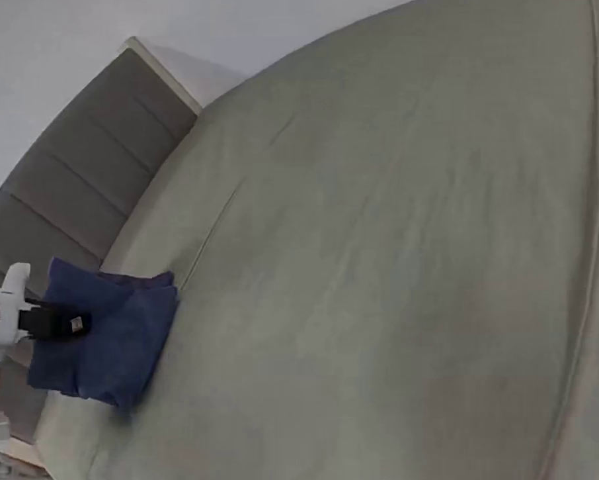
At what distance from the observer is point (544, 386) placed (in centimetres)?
17.2

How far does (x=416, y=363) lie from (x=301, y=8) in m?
1.053

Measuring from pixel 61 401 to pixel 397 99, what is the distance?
2.624 ft

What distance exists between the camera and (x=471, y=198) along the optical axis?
0.983 ft

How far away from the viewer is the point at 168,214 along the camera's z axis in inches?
29.82

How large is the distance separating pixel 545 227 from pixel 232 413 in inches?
12.13

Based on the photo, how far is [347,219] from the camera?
38.0 cm

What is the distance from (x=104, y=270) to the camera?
0.879 metres

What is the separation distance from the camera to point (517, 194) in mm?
273

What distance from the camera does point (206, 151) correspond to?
0.864m

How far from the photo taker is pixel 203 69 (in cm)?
121.1

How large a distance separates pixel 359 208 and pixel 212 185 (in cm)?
38.5

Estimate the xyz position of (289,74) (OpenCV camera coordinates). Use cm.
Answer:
(-3.9, -41.1, 89.5)

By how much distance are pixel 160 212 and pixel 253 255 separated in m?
0.450

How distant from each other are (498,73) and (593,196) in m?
0.252

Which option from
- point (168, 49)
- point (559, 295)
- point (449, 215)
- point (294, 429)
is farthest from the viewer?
point (168, 49)

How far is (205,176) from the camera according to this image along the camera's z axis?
74.7 centimetres

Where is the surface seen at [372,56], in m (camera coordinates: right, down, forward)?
(0.120, -0.355, 0.667)

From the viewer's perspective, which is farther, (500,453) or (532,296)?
(532,296)

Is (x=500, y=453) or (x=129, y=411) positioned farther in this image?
(x=129, y=411)

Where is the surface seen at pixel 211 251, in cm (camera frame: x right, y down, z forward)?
(-12.3, 1.2, 52.3)

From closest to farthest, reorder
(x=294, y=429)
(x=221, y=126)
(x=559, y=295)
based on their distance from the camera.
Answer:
(x=559, y=295)
(x=294, y=429)
(x=221, y=126)

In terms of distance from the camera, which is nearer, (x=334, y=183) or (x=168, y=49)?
(x=334, y=183)
